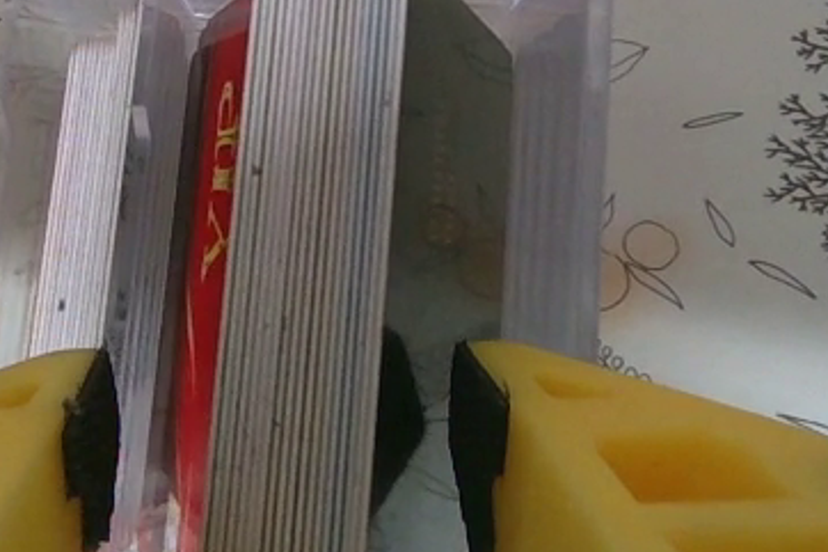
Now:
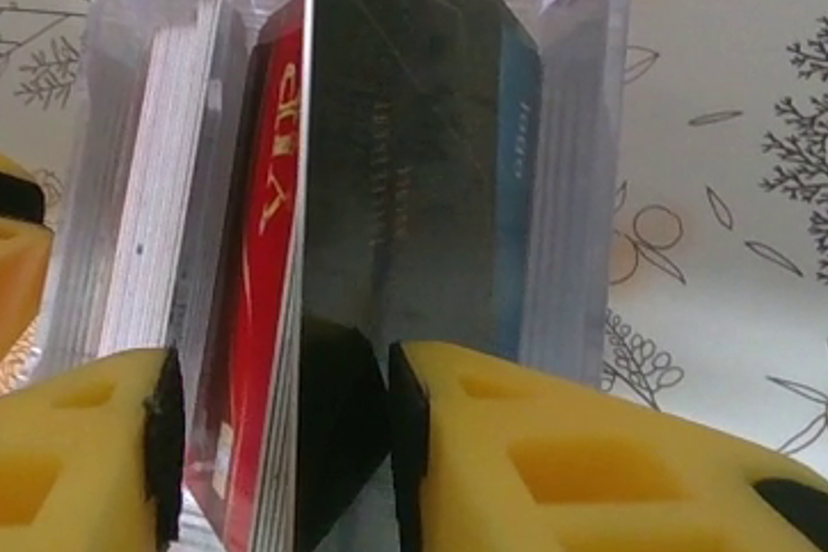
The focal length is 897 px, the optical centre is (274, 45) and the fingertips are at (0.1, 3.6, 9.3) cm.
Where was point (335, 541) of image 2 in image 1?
out of view
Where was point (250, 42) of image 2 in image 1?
[189, 49]
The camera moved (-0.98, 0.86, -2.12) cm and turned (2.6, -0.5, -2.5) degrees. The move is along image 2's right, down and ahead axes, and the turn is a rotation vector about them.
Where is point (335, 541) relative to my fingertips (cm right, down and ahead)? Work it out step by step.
Match in image 1: out of view, so can't triangulate
Depth by eye ≈ 9.2 cm
Right of the camera = (x − centre x) × depth / focal length = (335 − 274) × 9.2 / 897 = 0.6 cm
Down from the camera = (y − centre y) × depth / focal length = (541 − 45) × 9.2 / 897 = 5.1 cm
From the fingertips = (right, down, depth) − fingertips = (0.6, 5.1, 9.2) − (0.1, 3.6, 9.3) = (0.5, 1.5, -0.1) cm
Between the fingers? maybe
